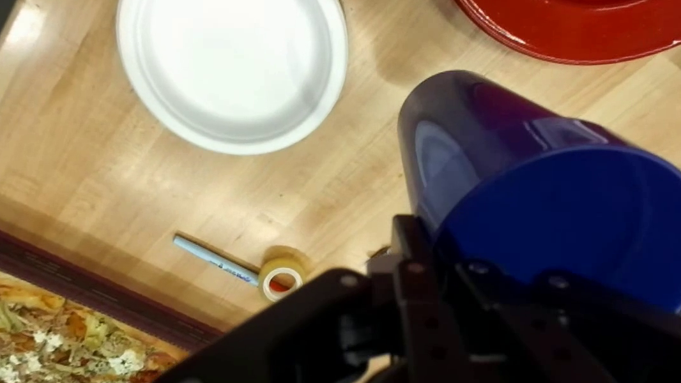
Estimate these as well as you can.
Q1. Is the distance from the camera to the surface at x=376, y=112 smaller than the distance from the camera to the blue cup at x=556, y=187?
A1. nope

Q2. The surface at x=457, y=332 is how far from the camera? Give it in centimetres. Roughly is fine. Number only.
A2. 9

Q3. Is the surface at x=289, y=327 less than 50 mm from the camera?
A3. nope

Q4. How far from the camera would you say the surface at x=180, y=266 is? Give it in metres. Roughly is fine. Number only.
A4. 0.44

